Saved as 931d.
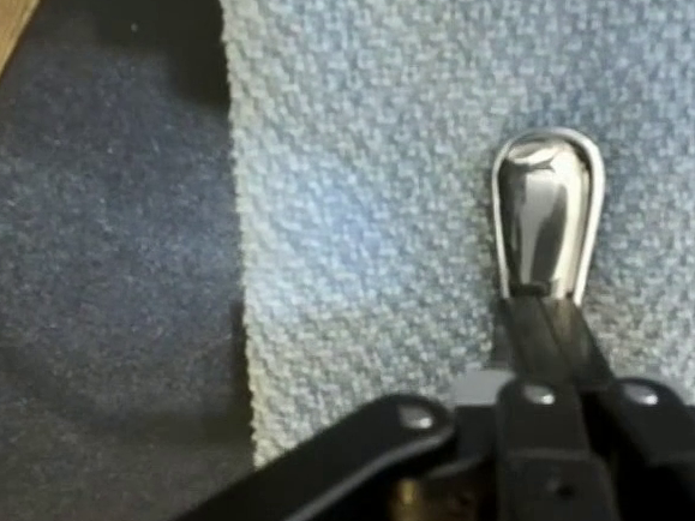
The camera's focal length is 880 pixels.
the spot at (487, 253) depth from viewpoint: 17.9 cm.
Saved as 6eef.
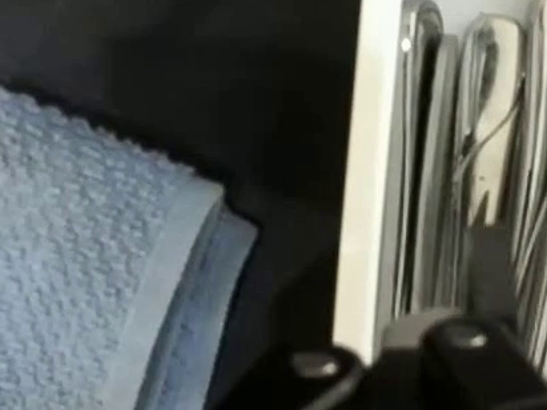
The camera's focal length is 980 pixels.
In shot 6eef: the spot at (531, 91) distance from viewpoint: 24.4 cm.
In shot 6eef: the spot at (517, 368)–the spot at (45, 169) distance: 14.0 cm.
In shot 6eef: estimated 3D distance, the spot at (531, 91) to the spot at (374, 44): 6.0 cm.
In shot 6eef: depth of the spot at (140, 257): 23.2 cm.
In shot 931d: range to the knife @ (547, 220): 17.2 cm.
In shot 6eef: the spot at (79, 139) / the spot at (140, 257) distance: 3.0 cm.
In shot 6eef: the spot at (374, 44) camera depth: 20.4 cm.
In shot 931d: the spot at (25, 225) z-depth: 19.0 cm.
